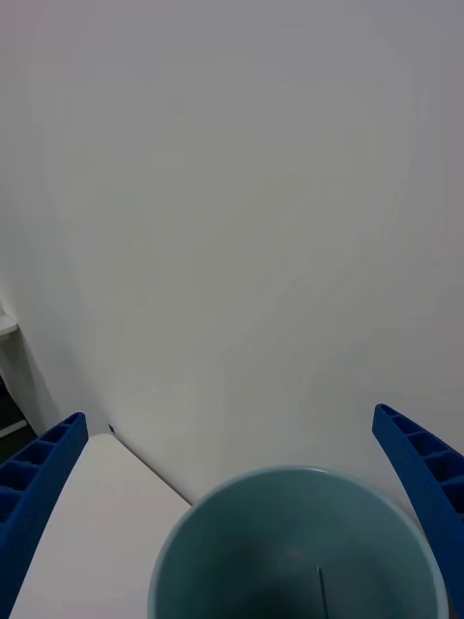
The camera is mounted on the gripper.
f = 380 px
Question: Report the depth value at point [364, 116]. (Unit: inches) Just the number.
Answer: 8.0

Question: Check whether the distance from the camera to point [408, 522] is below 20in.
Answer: Yes.

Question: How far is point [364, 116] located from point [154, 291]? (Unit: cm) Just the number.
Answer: 31.9

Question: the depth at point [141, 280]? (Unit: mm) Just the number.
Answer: 482

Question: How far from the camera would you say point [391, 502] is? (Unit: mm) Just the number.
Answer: 250

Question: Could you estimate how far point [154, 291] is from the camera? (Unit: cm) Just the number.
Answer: 46.5

